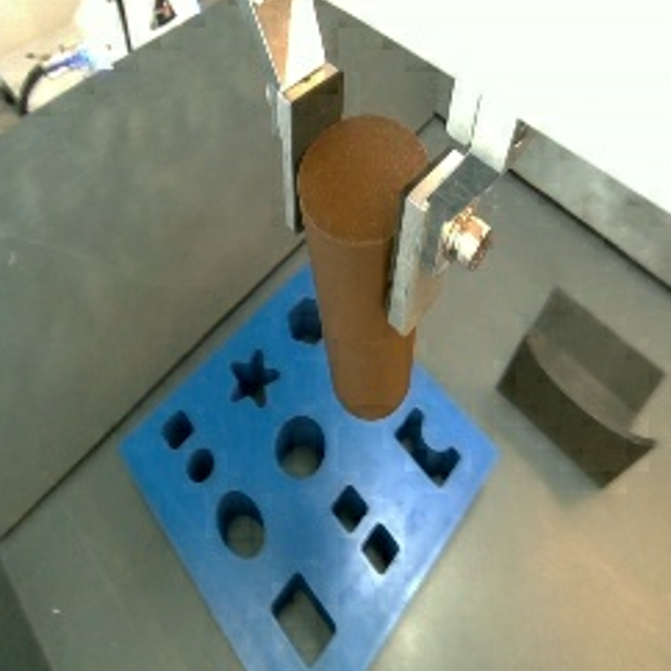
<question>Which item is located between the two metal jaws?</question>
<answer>The brown cylinder</answer>
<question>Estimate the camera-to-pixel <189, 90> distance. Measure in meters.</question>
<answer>0.437</answer>
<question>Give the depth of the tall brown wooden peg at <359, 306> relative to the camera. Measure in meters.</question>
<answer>0.146</answer>
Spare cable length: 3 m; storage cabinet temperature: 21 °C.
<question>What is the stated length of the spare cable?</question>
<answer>3 m</answer>
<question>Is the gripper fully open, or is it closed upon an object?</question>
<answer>Closed upon an object</answer>
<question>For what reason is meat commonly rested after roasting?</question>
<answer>Resting allows the juices to redistribute, so that less liquid is lost when the meat is carved.</answer>
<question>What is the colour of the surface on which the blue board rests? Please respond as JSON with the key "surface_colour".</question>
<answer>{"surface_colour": "grey"}</answer>
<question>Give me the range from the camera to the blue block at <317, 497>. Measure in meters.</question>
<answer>0.349</answer>
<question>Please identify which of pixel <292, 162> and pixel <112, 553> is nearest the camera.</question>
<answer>pixel <292, 162></answer>
